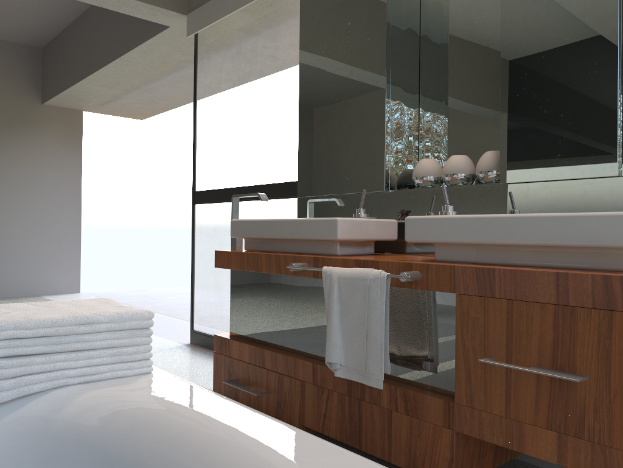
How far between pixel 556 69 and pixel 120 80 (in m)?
4.67

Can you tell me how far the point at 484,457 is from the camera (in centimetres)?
167

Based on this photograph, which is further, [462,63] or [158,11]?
[158,11]

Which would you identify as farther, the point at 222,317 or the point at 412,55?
the point at 222,317

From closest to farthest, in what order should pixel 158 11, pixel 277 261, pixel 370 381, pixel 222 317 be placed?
pixel 370 381 → pixel 277 261 → pixel 158 11 → pixel 222 317

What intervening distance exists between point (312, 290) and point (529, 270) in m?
0.92

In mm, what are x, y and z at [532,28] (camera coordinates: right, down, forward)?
(768, -692, 1873)

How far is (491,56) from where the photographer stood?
2249 millimetres

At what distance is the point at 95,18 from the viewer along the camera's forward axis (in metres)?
5.20

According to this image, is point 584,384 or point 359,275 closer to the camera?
point 584,384

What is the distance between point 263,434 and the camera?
2.55 feet

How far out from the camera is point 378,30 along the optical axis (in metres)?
2.41

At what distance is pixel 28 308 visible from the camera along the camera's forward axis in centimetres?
113

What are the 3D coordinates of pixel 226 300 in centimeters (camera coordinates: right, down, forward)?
(-157, 132, 997)

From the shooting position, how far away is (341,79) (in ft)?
8.48

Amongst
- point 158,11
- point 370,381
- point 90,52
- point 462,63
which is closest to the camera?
point 370,381

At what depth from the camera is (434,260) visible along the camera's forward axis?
72.3 inches

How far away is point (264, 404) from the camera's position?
7.43 ft

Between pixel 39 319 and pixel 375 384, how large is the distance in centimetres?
103

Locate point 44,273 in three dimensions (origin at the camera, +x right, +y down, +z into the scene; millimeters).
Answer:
(-3256, 552, 6585)

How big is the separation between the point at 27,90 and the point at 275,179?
11.1 ft

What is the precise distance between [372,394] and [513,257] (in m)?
0.66

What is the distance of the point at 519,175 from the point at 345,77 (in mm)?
1020
